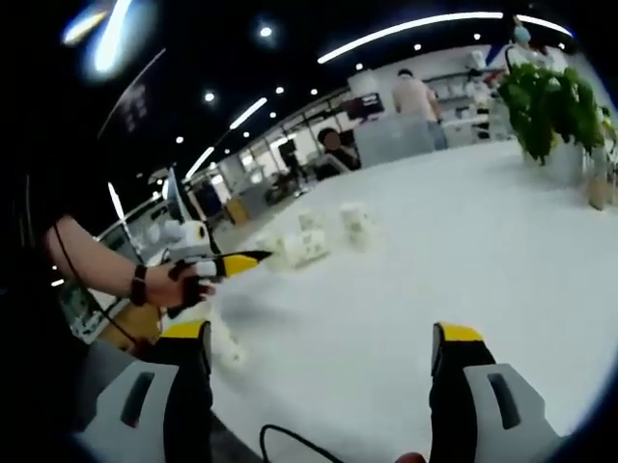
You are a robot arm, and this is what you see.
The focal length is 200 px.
Prompt: What's the straight distance from the cups at x=314, y=243 over to the surface at x=213, y=169?
Response: Roughly 590 centimeters.

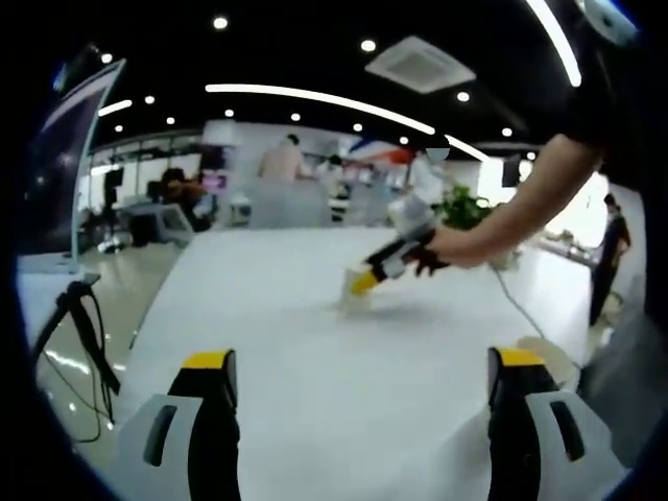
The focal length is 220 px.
Prompt: What's the straight distance from the surface at x=354, y=249 over to the surface at x=402, y=126?
Response: Roughly 583 centimeters.

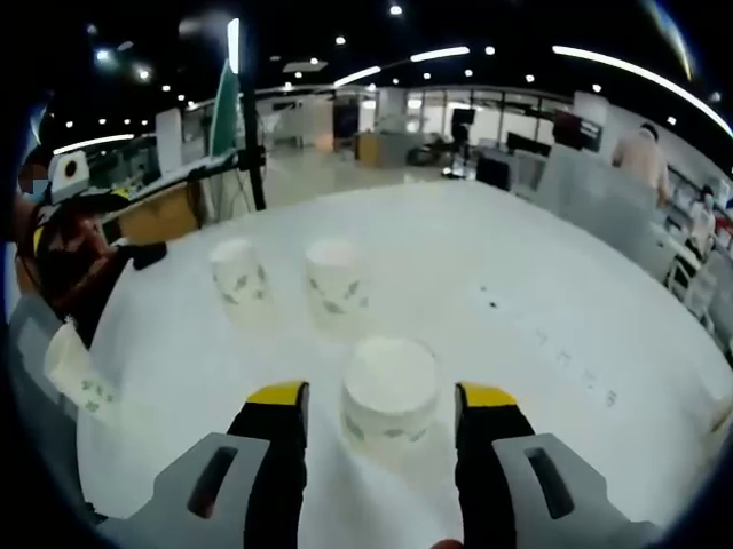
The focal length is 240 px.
Prompt: What's the straight distance from the surface at x=471, y=78 over to the surface at x=415, y=80?
Response: Roughly 136 centimeters.

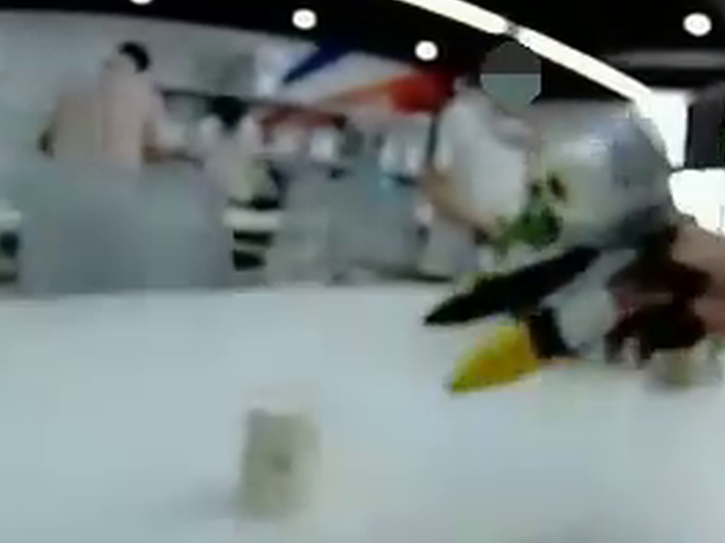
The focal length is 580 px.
Prompt: What's the straight distance from the white paper cup at x=278, y=459 over to the surface at x=6, y=83?
Response: Roughly 499 centimeters.

